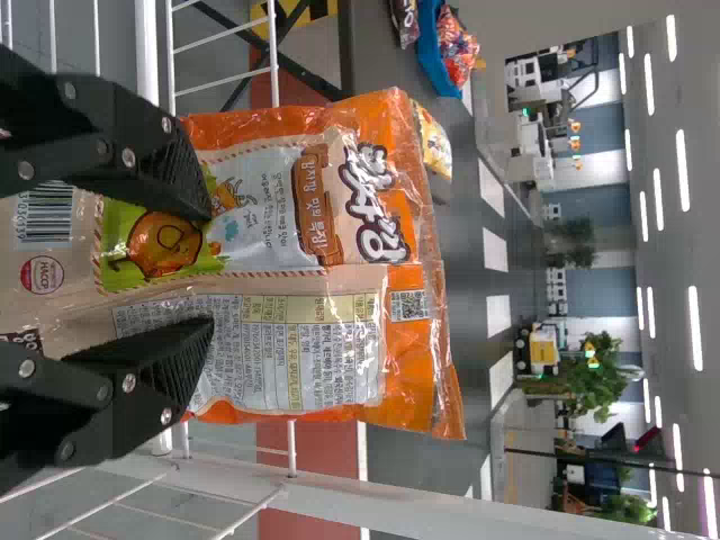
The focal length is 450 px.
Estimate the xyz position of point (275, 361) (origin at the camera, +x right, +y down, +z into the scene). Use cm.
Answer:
(-3.5, 3.7, 17.5)

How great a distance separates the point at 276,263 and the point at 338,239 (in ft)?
0.084

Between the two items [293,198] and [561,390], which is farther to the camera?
[561,390]

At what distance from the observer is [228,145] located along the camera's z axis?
17.7 centimetres

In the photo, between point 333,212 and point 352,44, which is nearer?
point 333,212

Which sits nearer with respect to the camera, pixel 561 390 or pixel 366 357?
pixel 366 357

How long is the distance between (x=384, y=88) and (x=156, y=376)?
3.569 feet

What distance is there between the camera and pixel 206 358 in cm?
17.7

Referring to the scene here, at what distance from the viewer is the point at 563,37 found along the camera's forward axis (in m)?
1.867

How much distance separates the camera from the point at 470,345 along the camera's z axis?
4771 millimetres

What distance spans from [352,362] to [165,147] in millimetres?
104

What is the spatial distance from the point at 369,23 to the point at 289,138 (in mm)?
1037

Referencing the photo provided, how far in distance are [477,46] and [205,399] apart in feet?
5.015

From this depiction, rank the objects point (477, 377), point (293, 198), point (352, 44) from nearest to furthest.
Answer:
point (293, 198) → point (352, 44) → point (477, 377)

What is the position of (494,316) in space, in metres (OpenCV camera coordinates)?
(1.676, 0.641, 5.751)

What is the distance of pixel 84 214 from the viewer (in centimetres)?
17.5

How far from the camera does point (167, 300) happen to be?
173 millimetres

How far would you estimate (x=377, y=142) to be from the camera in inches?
7.01

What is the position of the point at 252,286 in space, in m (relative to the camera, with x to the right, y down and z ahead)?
(-0.044, 0.007, 0.172)

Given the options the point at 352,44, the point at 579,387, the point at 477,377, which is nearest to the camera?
the point at 352,44

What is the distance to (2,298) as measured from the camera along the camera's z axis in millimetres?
174

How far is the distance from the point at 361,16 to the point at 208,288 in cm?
103.2

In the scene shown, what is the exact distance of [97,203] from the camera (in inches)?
6.93
